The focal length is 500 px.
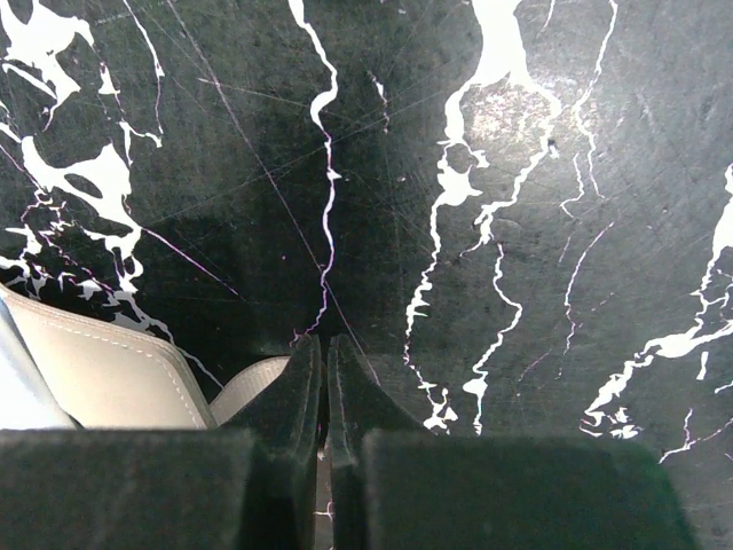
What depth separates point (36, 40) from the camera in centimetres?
10.3

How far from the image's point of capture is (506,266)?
0.433 ft

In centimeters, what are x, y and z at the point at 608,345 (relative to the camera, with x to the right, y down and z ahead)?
(6.9, 2.0, 14.6)

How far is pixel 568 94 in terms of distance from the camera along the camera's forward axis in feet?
0.35

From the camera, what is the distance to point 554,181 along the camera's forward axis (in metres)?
0.12

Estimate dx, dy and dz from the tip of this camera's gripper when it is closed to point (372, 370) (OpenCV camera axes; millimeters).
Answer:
(14, 9, 8)

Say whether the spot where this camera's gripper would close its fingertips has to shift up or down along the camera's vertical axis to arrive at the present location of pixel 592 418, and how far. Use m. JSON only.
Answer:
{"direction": "down", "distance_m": 0.026}

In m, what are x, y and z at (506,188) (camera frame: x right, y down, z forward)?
(0.033, -0.020, 0.119)

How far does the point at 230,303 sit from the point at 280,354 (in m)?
0.02

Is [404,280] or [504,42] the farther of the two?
[404,280]

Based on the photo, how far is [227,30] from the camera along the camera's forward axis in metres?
0.10

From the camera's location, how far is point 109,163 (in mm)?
119

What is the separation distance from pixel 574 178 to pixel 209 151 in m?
0.09

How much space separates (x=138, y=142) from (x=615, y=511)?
11.9cm

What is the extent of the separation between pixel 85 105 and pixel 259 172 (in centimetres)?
4.3

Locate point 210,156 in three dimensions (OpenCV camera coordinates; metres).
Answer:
(-0.038, -0.028, 0.117)

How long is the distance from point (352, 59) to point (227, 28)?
27 mm

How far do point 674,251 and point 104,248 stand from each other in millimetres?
149

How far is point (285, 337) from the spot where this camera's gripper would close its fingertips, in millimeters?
13

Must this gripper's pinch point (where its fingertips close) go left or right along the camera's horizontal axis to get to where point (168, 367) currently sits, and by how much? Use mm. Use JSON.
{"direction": "left", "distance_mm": 33}

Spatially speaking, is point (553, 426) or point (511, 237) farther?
point (553, 426)

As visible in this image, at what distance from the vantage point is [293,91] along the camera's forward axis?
108 millimetres

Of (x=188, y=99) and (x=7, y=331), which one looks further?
(x=7, y=331)

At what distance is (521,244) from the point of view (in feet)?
0.42

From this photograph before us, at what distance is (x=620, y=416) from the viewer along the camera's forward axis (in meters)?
0.16

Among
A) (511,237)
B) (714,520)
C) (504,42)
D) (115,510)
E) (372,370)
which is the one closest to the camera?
(115,510)

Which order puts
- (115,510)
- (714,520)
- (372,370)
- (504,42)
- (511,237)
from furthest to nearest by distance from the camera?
(714,520)
(372,370)
(511,237)
(504,42)
(115,510)
